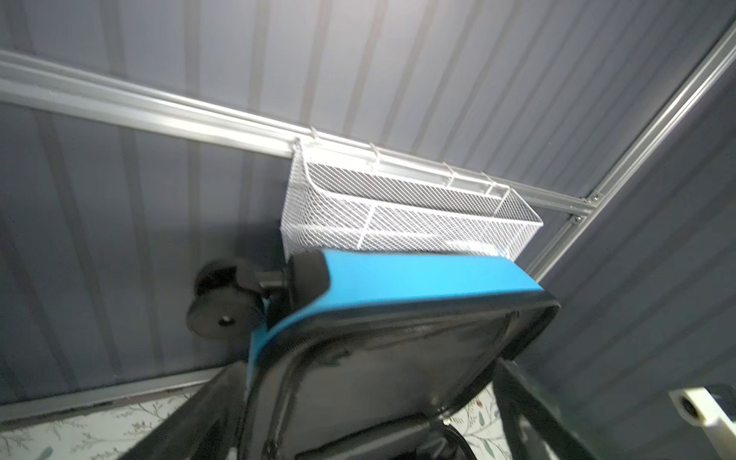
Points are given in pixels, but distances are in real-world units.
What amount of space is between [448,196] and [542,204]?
0.974ft

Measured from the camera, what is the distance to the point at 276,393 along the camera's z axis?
210 millimetres

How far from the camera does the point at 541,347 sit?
78.5cm

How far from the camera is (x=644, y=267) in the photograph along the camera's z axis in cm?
59.8

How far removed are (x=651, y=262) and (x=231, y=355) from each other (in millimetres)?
944

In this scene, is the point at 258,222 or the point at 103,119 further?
the point at 258,222

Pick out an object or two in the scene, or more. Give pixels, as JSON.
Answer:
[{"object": "white mesh basket", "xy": [397, 215]}]

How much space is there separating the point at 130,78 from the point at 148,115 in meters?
0.029

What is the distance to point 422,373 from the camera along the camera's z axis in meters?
0.328

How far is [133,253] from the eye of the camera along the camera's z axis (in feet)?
1.094

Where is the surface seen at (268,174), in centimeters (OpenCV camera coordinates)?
(-13.1, -6.8, 34.0)

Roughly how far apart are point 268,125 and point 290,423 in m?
0.312

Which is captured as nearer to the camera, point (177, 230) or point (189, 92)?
point (189, 92)

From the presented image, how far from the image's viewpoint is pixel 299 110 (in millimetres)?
304

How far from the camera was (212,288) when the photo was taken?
0.690ft

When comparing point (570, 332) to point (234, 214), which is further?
point (570, 332)

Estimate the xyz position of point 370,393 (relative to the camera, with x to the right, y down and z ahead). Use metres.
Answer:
(0.002, 0.183, 0.309)

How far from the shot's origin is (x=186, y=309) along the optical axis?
41.7 cm
